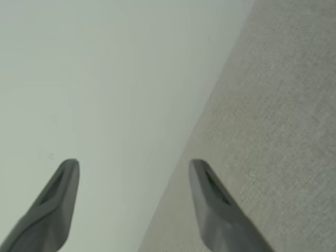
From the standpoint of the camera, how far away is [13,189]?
28.74 inches

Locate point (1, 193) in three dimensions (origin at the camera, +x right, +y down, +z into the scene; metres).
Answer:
(-0.483, 0.196, 0.734)

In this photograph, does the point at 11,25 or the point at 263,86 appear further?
the point at 11,25

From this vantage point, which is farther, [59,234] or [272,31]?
[272,31]

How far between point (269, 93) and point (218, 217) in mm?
217

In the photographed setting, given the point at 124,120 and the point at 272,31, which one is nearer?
the point at 272,31

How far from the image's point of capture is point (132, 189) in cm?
76.9

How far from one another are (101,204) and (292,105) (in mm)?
669

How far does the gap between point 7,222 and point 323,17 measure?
91.5cm

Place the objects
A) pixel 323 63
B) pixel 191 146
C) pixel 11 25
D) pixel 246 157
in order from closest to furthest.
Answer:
1. pixel 323 63
2. pixel 246 157
3. pixel 191 146
4. pixel 11 25

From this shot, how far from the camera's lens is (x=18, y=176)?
70.9cm

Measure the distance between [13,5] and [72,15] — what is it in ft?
0.381

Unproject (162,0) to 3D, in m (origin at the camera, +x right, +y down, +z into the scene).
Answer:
(-0.013, -0.238, 0.551)

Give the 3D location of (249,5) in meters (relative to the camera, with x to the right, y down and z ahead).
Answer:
(0.155, -0.230, 0.574)

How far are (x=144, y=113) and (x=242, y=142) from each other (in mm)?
392

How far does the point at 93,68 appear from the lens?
0.595 m

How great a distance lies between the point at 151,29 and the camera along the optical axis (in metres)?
0.573

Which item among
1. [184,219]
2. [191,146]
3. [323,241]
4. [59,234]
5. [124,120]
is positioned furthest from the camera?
[124,120]

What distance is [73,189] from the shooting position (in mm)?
93

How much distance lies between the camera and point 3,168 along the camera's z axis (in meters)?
0.694

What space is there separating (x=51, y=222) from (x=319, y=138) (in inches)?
7.47

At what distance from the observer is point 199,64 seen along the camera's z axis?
61.9cm

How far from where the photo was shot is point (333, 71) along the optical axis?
0.693 feet
